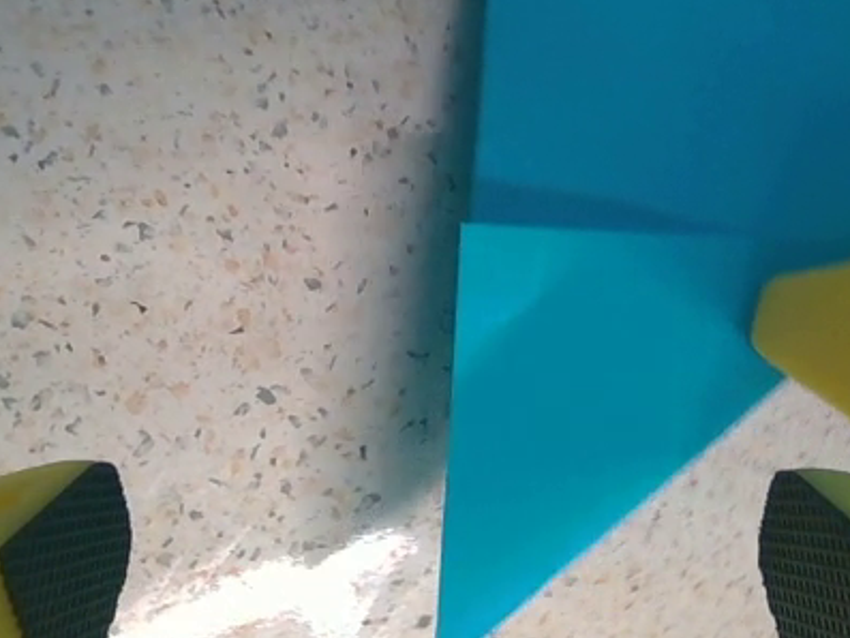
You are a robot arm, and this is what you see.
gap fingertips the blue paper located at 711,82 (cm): 13.4
